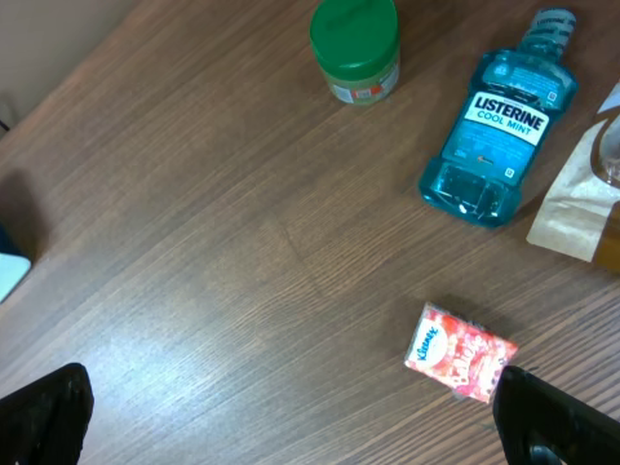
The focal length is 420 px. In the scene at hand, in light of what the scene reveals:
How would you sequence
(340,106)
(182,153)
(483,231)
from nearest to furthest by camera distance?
(483,231) → (340,106) → (182,153)

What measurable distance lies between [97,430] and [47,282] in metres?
0.173

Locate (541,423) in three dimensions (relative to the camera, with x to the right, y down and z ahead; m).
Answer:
(0.043, 0.035, 0.079)

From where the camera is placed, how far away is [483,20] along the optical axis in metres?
0.376

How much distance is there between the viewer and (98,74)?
1.527 feet

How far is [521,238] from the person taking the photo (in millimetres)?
357

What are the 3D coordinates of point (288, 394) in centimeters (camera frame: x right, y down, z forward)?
(-2.0, 15.2, 39.2)

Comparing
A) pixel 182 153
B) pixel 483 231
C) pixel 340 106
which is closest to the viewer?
pixel 483 231

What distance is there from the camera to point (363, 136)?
393 mm

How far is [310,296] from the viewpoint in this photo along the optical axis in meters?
0.394

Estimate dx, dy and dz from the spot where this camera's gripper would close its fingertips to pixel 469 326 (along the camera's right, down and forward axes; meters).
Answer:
(0.130, 0.039, 0.240)

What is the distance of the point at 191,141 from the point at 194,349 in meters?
0.213

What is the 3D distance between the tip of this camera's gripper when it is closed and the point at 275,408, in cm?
32.8

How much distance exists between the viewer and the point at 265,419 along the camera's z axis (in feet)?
1.296

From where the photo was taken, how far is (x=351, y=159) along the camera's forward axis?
394 mm

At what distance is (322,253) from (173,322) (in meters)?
0.170

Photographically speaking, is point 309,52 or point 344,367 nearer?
point 344,367

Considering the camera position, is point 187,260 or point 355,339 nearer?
point 355,339

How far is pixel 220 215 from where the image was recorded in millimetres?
420

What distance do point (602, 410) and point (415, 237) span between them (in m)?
0.197

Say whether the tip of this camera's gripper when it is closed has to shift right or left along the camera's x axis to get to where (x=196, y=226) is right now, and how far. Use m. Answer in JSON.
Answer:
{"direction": "left", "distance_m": 0.112}

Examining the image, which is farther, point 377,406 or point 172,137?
point 172,137

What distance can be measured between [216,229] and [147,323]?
0.406 feet

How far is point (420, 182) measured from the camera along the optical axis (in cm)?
34.7

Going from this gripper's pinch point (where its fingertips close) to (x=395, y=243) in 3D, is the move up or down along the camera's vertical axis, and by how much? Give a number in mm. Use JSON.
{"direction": "up", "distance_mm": 25}

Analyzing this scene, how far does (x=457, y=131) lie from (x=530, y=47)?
8.5cm

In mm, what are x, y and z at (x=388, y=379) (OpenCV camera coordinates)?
(69, 130, 373)
